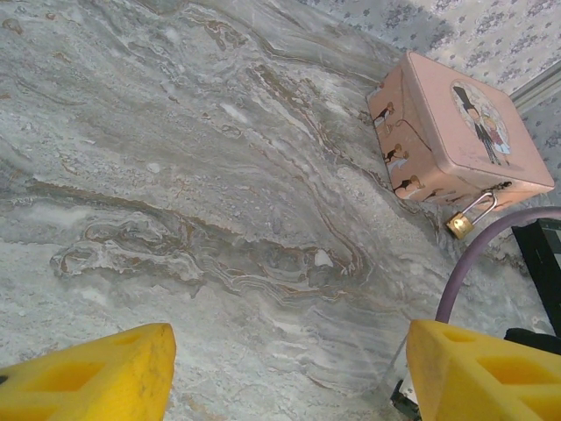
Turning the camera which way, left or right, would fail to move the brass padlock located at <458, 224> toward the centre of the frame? Left.
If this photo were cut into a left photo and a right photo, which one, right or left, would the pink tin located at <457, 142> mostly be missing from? Left.
